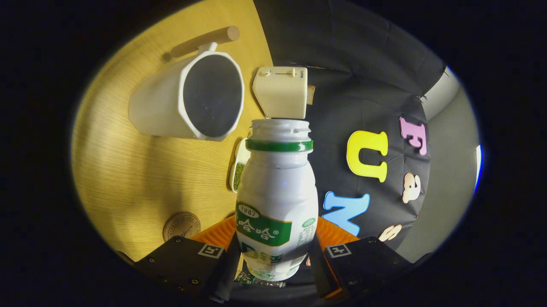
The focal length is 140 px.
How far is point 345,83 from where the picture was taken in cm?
84.0

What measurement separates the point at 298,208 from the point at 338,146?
776mm

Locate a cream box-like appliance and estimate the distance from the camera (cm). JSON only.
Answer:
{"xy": [281, 91], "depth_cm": 45.7}

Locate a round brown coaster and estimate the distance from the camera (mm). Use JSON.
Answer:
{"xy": [181, 226], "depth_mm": 202}

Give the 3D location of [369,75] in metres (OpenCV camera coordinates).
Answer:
(0.799, -0.832, 0.794)

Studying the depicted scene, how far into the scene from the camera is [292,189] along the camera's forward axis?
0.075m

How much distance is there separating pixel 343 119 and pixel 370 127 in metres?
0.210

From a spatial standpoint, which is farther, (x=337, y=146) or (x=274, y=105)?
(x=337, y=146)

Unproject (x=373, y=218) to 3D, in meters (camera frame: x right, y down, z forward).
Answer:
(0.609, 0.429, 0.657)

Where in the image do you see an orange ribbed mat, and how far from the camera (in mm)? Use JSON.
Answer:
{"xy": [222, 233], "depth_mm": 93}

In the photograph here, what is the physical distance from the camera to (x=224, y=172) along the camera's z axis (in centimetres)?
36.8

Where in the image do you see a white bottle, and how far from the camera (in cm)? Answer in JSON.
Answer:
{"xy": [277, 200], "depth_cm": 7.3}

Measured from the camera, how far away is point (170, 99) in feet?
0.246

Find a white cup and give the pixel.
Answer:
(192,99)

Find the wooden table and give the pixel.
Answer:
[124, 170]

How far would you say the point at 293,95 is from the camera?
1.533 ft

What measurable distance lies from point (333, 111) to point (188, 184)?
884 mm

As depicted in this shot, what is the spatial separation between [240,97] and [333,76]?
1.082 m

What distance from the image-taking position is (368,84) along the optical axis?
32.64 inches

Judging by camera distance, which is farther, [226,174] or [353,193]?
[353,193]

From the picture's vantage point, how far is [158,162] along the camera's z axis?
16.2 centimetres

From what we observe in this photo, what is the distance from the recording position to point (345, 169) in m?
0.733

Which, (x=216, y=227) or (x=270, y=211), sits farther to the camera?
(x=216, y=227)
